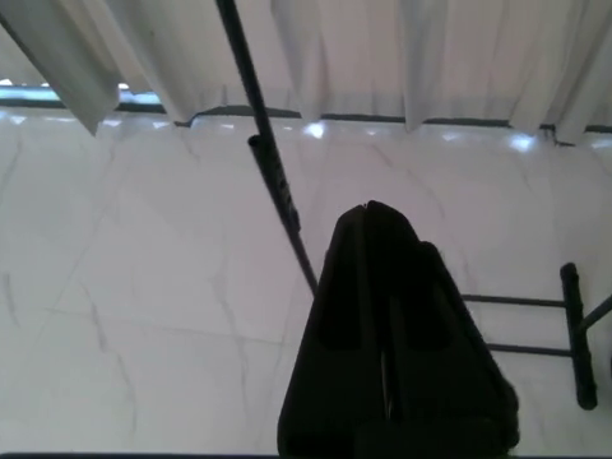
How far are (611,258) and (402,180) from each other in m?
0.70

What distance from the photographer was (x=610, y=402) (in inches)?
39.31

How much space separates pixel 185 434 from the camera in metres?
1.13

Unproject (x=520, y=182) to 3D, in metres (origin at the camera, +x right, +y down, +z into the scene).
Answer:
(0.748, -0.161, 1.379)

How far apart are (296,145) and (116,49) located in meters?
0.76

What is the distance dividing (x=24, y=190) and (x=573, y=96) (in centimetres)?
205.8

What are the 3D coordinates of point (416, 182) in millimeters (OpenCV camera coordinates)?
(397, -165, 1449)

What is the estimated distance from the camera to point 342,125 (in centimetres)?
164.2

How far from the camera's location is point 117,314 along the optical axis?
135.6 centimetres

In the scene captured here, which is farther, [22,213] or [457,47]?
[22,213]

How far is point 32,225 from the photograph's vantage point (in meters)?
1.61

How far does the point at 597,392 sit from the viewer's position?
39.90 inches

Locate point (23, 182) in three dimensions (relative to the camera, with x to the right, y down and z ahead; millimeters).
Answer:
(-1140, -189, 1735)

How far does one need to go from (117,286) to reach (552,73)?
5.173 feet

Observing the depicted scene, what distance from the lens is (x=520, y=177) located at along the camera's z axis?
1.39m

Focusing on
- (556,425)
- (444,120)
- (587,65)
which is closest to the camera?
(556,425)

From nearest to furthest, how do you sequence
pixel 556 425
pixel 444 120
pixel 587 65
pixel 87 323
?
pixel 556 425 < pixel 587 65 < pixel 87 323 < pixel 444 120

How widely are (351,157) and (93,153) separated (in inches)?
42.34

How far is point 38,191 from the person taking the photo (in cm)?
169.7

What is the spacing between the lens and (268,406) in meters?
1.13

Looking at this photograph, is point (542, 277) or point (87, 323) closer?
point (542, 277)

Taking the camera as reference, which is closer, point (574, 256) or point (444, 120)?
point (574, 256)

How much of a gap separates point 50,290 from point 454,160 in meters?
1.48
